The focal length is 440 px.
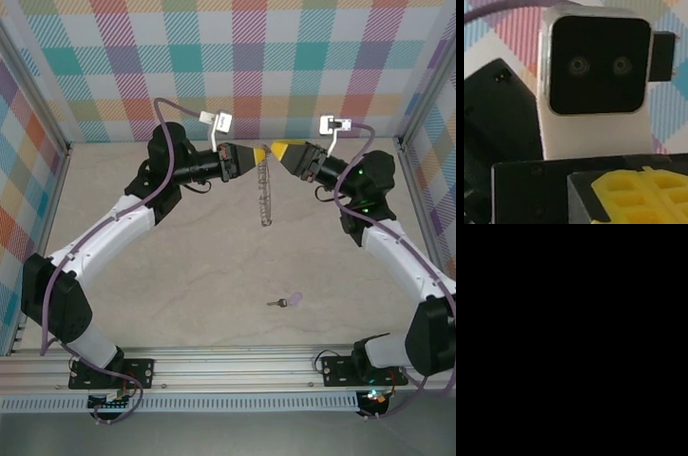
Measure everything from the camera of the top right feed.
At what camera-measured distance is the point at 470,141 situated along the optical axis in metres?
0.248

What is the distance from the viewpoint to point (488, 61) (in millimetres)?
782

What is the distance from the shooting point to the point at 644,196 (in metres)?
0.147

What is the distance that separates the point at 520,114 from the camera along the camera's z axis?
0.837ft

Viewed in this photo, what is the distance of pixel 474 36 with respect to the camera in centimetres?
78.0

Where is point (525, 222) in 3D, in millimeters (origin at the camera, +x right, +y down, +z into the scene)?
(-19, 42, 176)

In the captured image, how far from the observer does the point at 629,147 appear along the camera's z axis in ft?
0.645

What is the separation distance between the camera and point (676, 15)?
77.7 centimetres

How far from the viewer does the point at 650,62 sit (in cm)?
18.3

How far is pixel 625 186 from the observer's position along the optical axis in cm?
15.9

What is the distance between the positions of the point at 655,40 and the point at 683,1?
634 millimetres

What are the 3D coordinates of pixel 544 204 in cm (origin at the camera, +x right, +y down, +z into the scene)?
(-1.2, 3.6, 17.8)

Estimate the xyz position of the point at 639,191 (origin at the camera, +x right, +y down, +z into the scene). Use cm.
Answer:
(2.2, 2.7, 15.1)
